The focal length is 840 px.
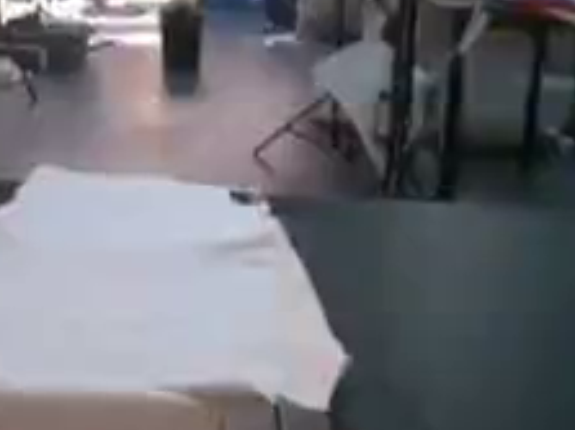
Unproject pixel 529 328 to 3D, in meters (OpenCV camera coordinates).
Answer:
(0.126, 0.060, 0.449)

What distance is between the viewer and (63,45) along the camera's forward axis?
549.5 cm

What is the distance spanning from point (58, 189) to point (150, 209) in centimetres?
8.7

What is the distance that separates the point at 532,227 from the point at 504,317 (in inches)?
5.63

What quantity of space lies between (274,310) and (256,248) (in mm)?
82

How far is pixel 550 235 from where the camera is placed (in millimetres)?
572

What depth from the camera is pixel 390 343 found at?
0.429m

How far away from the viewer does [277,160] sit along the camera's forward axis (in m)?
3.654

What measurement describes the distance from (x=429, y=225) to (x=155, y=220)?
0.615ft

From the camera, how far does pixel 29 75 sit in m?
5.097

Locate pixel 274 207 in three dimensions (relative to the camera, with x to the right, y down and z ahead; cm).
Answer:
(-1.1, -0.5, 61.2)

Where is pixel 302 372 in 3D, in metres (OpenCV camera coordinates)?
(0.006, 0.070, 0.375)

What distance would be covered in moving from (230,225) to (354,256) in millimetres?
82

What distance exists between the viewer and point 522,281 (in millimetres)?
505

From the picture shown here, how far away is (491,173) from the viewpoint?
359.9 cm

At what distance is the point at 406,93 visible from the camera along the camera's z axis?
239.7 centimetres

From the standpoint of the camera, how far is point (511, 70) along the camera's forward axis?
13.690ft
